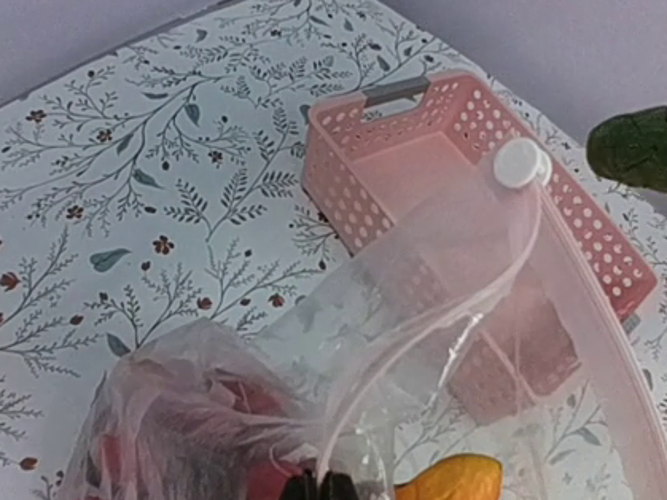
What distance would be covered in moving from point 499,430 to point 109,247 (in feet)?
1.110

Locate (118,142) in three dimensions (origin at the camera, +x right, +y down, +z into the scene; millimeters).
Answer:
(-195, -96, 460)

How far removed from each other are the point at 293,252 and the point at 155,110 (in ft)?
0.656

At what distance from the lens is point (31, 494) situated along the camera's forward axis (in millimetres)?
288

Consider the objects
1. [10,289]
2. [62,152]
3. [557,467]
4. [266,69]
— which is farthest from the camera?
[266,69]

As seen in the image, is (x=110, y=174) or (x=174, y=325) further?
(x=110, y=174)

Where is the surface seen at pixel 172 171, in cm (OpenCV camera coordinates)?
(-14.1, -6.9, 46.0)

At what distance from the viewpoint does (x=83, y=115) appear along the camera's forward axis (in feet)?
1.534

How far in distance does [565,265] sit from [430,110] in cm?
41.5

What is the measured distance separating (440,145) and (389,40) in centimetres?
19.3

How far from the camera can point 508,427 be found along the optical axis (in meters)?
0.404

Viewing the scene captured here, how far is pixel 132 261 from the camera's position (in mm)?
401

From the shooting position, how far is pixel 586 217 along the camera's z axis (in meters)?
0.473

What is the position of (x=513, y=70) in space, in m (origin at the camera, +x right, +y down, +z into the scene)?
(0.258, -0.253, 0.717)

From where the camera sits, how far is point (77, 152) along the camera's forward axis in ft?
1.453

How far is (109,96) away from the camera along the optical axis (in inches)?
19.21

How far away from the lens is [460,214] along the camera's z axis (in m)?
0.169

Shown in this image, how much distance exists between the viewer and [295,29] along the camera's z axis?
62.8 centimetres

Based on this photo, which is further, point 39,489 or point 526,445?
point 526,445

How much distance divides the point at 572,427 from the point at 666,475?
12.84 inches

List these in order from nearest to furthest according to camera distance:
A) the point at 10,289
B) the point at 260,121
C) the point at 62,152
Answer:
the point at 10,289, the point at 62,152, the point at 260,121

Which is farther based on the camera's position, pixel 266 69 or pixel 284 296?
pixel 266 69

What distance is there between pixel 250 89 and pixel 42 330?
323 mm
